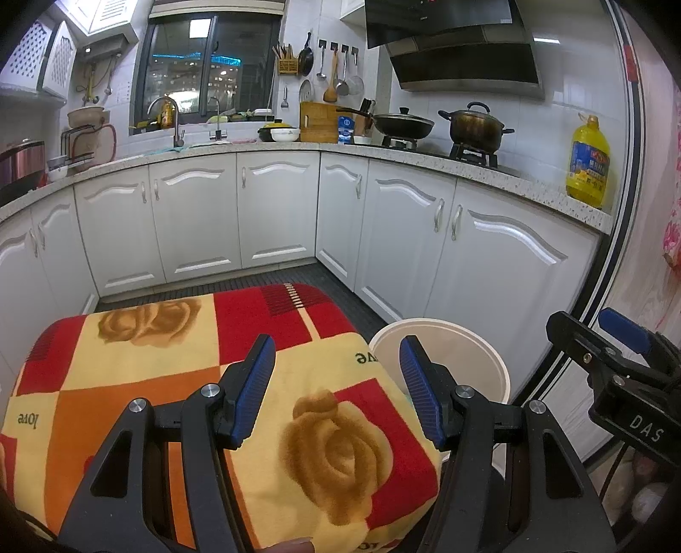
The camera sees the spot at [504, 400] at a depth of 320 mm.
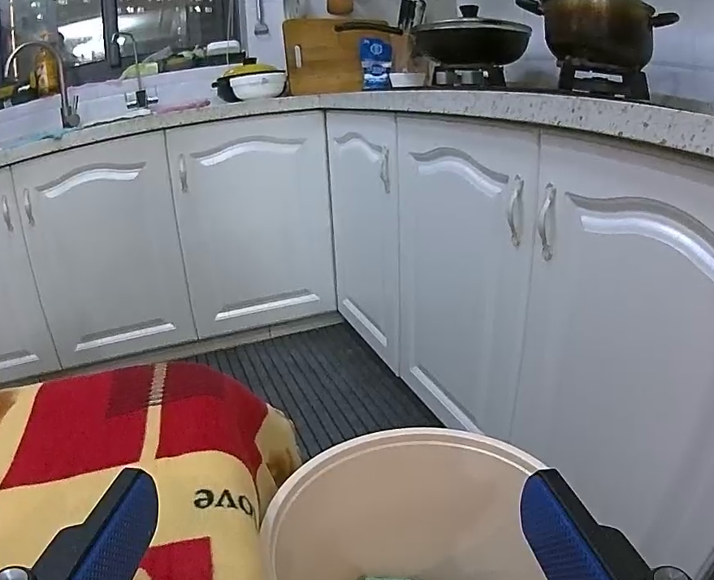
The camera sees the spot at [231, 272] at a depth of 1482 mm.
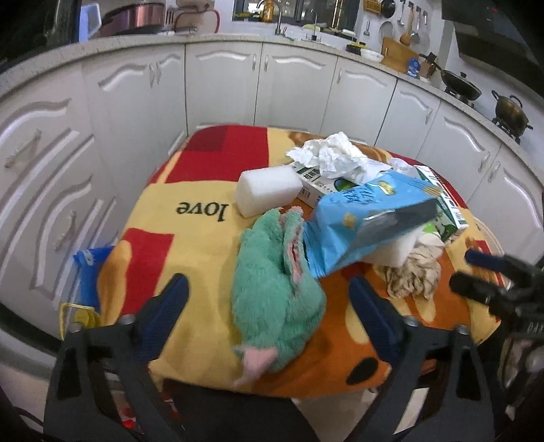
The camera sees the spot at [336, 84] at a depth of 1058 mm.
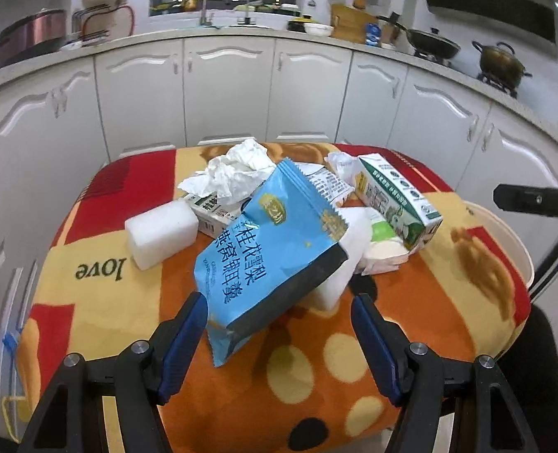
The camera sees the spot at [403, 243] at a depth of 213 mm.
